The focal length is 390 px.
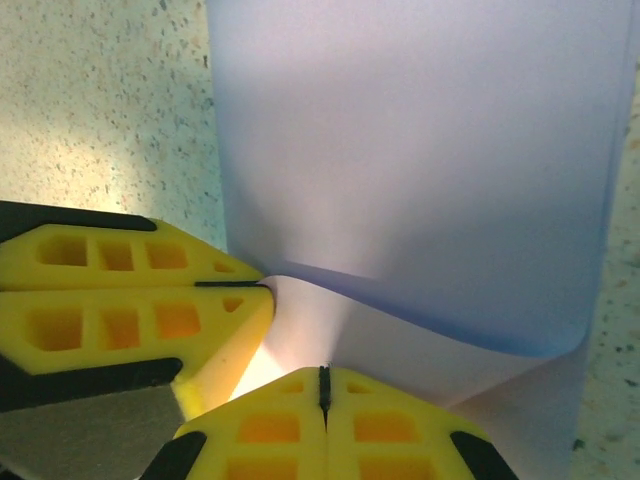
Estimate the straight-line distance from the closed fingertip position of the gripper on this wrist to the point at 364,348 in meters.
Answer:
0.013

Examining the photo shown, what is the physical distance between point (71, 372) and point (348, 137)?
0.235ft

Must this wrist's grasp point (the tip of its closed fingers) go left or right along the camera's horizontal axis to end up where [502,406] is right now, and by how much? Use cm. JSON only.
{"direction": "right", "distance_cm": 3.4}

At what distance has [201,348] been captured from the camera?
0.278 feet

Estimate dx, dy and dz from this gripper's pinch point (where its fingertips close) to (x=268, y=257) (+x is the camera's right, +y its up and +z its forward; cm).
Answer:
(-1.7, 3.1, 2.2)

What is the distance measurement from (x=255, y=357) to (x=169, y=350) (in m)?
0.046

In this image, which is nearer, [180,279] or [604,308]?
[604,308]

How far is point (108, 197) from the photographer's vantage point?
0.189m

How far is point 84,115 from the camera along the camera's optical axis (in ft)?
0.621

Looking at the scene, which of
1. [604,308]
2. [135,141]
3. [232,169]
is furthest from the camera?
[135,141]

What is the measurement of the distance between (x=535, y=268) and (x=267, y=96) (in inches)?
2.96

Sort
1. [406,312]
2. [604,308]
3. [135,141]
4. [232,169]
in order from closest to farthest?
1. [604,308]
2. [406,312]
3. [232,169]
4. [135,141]

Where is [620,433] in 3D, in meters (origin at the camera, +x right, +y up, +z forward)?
(0.049, -0.031, 0.063)

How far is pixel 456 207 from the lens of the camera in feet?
0.243

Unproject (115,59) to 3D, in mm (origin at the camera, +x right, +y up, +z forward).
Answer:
(-83, 74, 155)

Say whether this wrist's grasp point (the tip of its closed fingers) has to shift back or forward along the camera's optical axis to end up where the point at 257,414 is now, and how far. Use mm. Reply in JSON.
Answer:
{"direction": "back", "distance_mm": 23}

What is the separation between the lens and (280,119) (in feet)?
0.330

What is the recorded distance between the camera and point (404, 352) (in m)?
0.088

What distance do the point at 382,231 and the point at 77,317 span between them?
67mm

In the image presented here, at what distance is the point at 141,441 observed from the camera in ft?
0.278

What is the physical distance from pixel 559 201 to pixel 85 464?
0.104m

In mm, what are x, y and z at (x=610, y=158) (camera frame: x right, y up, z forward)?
(42, 13, 57)

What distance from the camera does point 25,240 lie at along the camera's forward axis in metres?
0.087

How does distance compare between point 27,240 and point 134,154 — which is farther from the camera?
point 134,154

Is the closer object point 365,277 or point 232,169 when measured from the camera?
point 365,277

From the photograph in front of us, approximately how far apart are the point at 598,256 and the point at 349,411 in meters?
0.048

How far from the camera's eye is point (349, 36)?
8.2 cm
